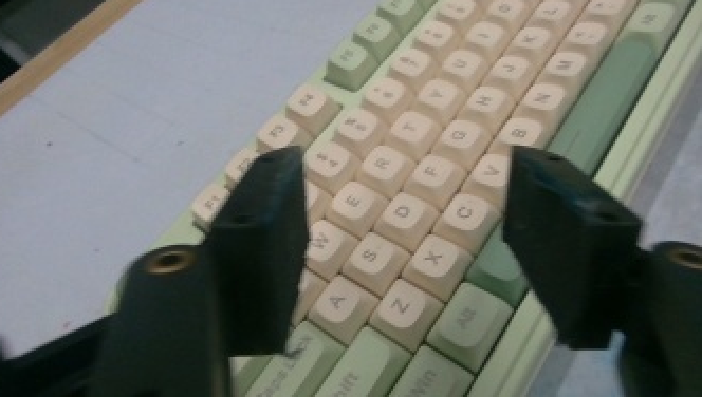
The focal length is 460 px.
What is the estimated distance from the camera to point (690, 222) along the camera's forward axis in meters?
0.153

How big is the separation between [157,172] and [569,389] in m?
0.226

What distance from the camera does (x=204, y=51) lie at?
1.038 ft

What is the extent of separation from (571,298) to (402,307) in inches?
2.54

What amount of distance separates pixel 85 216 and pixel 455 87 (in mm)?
206

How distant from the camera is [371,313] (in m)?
0.146

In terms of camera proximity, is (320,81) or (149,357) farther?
(320,81)

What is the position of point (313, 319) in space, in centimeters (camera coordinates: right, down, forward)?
(-1.2, 3.9, 14.8)

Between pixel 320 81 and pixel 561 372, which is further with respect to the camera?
pixel 320 81

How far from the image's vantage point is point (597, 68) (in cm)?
17.6

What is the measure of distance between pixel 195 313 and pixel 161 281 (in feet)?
0.035

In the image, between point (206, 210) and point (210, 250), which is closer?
point (210, 250)

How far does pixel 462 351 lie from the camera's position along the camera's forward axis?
0.417ft

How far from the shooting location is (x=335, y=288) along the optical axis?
0.149 m

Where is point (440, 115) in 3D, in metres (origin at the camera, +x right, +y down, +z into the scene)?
(0.035, -0.033, 0.178)

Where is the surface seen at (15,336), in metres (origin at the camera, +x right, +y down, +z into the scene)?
(-0.156, 0.065, 0.222)

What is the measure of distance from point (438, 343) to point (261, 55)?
0.224 metres

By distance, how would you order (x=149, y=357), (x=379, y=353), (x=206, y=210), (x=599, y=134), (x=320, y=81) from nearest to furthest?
(x=149, y=357), (x=379, y=353), (x=599, y=134), (x=206, y=210), (x=320, y=81)

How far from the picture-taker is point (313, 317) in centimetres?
14.8

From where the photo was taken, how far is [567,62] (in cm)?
17.3

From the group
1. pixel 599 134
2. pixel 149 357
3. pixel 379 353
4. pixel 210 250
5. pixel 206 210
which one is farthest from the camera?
pixel 206 210

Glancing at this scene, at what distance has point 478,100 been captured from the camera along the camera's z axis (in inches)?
6.89

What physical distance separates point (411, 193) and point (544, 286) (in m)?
0.078
